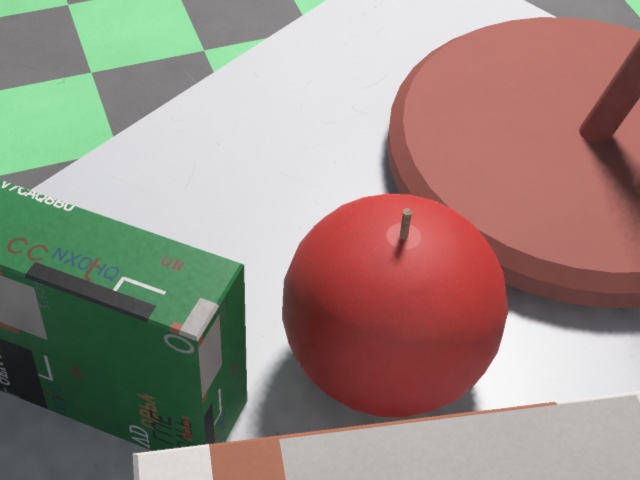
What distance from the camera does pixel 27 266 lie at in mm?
286

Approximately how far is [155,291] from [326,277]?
0.051 meters

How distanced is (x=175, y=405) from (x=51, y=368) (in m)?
0.042

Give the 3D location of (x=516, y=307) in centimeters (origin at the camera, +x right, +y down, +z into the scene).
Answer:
(6.8, 2.3, 37.1)

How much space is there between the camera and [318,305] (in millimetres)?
305

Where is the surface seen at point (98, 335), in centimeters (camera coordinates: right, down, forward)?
(-6.0, 2.6, 29.1)

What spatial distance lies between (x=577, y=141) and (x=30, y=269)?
0.700ft

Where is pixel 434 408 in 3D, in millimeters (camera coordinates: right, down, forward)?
(34, 50, 317)

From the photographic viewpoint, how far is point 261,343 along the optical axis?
0.357m

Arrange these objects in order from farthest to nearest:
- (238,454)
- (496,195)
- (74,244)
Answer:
(496,195), (74,244), (238,454)

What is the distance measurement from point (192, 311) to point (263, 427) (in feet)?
0.236

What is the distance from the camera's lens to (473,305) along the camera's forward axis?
0.303 metres

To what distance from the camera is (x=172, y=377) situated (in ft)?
0.956

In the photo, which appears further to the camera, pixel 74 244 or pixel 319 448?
pixel 74 244

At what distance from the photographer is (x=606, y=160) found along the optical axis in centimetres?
39.6

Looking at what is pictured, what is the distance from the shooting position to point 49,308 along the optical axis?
11.46 inches

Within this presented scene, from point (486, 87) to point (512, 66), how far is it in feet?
0.058

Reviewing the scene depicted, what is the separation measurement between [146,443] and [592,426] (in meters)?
0.194

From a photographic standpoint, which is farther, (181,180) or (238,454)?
(181,180)

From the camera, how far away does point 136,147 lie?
41.6 cm

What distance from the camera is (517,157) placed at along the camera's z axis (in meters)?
0.395

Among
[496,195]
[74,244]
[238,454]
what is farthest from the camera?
[496,195]

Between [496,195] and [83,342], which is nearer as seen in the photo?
[83,342]
